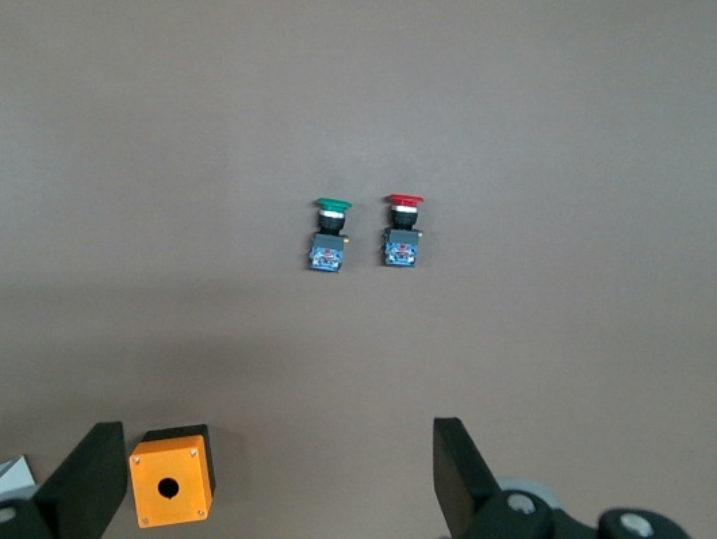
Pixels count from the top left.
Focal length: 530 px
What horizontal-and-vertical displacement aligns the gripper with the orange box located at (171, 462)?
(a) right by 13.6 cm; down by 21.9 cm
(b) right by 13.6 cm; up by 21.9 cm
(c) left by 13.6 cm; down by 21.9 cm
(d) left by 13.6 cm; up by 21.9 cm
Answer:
c
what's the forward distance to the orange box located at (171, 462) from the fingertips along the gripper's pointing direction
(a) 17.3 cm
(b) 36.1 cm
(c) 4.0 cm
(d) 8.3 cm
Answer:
b
